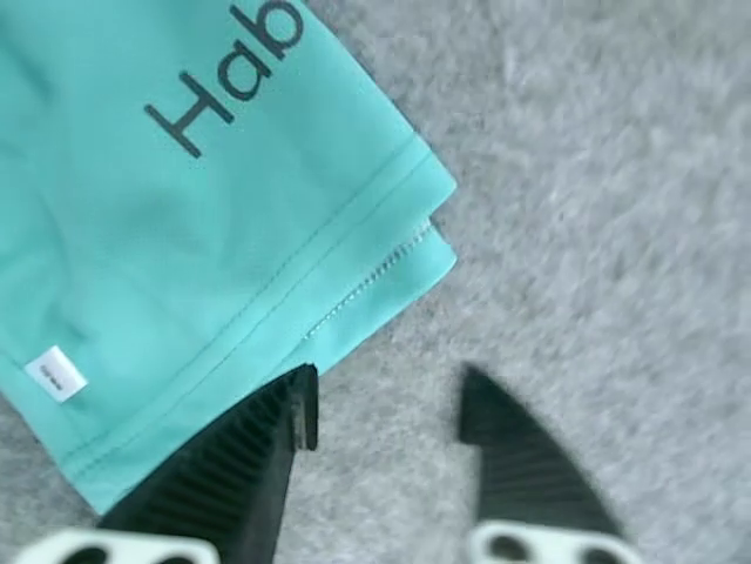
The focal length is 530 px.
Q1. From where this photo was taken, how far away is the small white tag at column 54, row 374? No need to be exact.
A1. It's about 17 cm away.

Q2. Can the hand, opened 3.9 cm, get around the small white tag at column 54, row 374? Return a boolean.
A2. true

